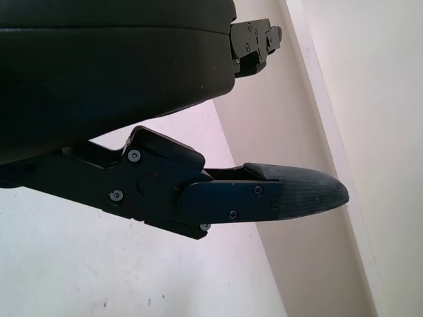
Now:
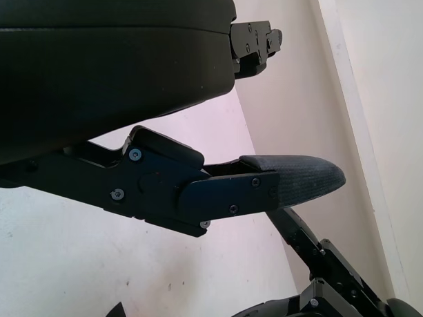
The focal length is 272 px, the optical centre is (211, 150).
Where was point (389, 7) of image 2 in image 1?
[354, 11]
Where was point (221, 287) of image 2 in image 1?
[203, 294]
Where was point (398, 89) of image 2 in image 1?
[366, 89]
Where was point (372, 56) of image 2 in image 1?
[341, 57]
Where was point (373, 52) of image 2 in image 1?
[342, 54]
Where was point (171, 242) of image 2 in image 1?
[149, 256]
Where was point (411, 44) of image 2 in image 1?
[376, 46]
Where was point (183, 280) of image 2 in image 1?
[164, 292]
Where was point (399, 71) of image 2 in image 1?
[366, 72]
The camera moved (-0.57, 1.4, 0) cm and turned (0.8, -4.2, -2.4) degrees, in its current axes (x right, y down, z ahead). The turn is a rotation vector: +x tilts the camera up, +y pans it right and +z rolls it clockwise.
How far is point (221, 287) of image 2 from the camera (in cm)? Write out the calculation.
In image 1: (203, 294)
Lens distortion: small
Without the rotation = (203, 294) rotated by (-0.8, 4.2, 2.4) degrees = (217, 299)
Disparity in y = 299 − 287 = 12 px
Pixels from centre = 299 − 150 = 149 px
Depth = (focal length × move down − pixels from centre × move ahead) ÷ disparity = (272 × 1.4 − 149 × 0) ÷ 12 = (380.8 − 0) ÷ 12 = 380.8 ÷ 12 = 31.7 cm
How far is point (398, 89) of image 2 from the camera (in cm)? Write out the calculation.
In image 1: (366, 89)
Lens distortion: small
Without the rotation = (366, 89) rotated by (-0.8, 4.2, 2.4) degrees = (396, 97)
Disparity in y = 97 − 89 = 8 px, too small to triangulate
Depth by eye ≈ 46.1 cm
